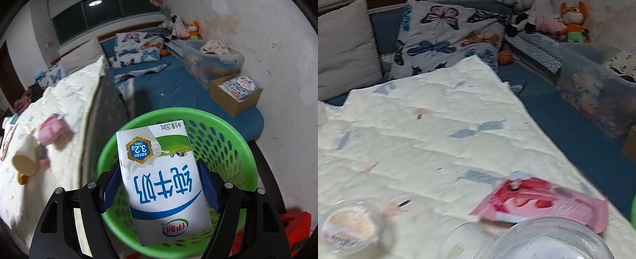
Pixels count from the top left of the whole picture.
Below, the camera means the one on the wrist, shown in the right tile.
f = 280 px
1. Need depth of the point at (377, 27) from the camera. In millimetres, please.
It's 1431 mm away.
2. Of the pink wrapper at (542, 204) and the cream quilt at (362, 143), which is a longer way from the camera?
It would be the cream quilt.
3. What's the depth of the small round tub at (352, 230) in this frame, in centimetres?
Maybe 24.2 cm.
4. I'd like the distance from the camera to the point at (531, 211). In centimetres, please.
I'd estimate 23.3 cm.
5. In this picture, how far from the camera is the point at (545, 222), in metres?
About 0.131 m from the camera.
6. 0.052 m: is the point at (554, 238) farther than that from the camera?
yes
